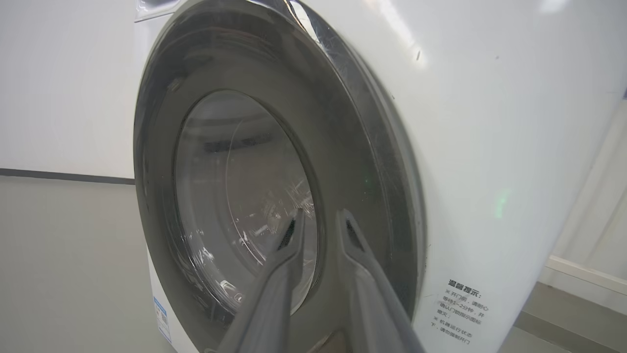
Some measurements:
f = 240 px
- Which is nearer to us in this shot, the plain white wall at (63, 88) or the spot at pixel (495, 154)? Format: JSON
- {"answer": "spot at pixel (495, 154)"}
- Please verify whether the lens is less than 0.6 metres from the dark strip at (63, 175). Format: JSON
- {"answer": false}
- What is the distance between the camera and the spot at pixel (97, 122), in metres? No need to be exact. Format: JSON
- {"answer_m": 1.34}
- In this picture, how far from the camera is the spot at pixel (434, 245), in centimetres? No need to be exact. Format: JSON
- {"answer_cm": 16}
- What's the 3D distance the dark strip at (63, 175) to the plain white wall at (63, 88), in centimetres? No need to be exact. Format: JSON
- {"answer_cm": 50}
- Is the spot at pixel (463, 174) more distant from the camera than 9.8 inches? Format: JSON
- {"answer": false}
